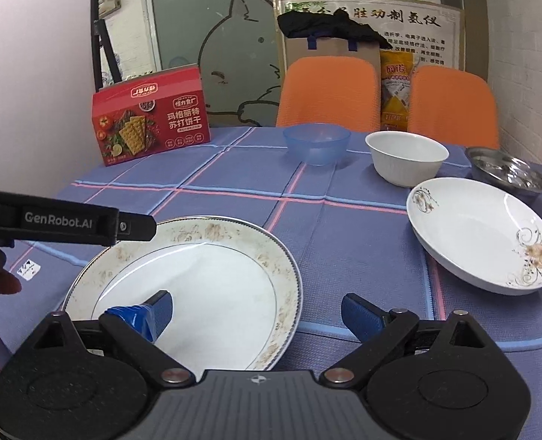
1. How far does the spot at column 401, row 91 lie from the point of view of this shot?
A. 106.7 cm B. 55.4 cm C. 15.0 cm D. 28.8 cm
A
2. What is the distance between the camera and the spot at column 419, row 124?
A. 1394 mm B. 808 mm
B
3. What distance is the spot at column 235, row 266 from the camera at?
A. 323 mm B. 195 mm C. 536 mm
B
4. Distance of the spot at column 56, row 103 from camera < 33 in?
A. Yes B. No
A
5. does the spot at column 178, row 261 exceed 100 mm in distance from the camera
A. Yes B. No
A
